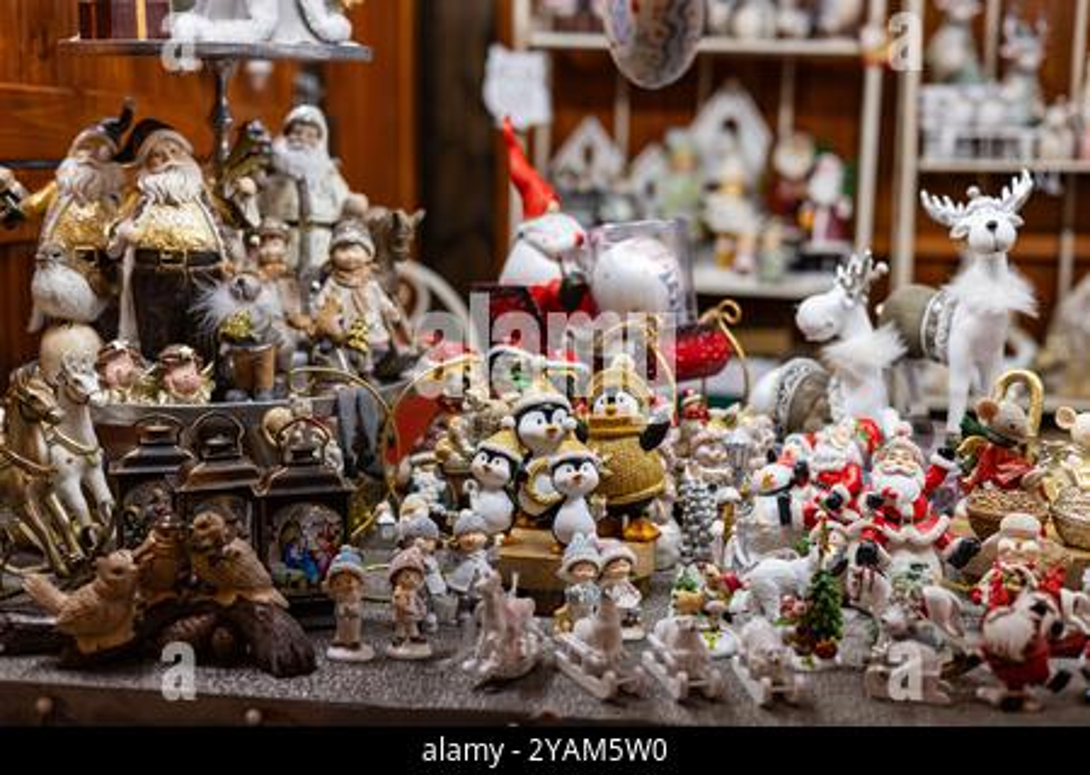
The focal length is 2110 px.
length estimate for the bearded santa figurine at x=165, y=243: 16 cm
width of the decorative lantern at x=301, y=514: 6 cm
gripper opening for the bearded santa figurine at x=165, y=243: 8 cm
